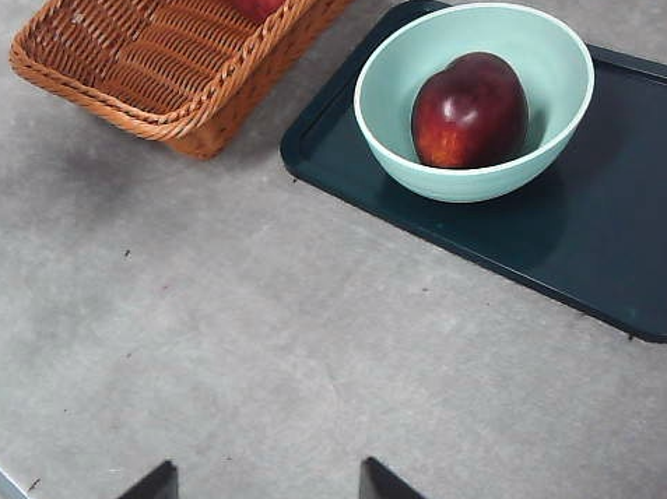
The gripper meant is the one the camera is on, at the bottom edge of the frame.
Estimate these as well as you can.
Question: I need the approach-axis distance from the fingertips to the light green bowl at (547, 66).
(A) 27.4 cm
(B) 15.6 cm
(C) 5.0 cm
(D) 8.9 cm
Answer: A

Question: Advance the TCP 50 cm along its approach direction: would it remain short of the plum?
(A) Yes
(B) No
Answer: B

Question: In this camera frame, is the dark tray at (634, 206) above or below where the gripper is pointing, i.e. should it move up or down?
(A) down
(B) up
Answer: B

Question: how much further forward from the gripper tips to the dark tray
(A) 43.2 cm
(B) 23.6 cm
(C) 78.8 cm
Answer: B

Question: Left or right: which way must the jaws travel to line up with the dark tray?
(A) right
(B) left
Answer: A

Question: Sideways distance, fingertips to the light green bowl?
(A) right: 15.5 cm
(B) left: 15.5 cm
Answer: A

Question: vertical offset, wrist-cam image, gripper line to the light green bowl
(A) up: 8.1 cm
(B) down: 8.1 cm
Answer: A

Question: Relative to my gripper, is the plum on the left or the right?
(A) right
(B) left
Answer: A

